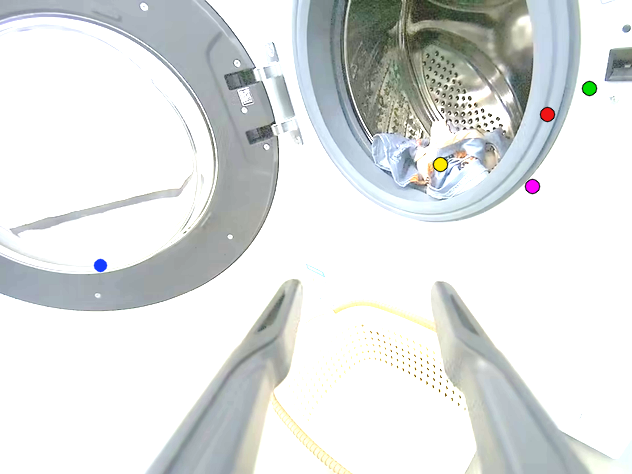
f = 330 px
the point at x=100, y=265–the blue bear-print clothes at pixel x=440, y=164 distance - 45.8cm.
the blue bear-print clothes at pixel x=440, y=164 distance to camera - 39.5cm.
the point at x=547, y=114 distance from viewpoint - 22.5cm.
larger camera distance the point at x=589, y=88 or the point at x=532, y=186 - The point at x=532, y=186.
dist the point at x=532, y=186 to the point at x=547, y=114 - 6.4cm.
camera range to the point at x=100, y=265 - 45.1cm.
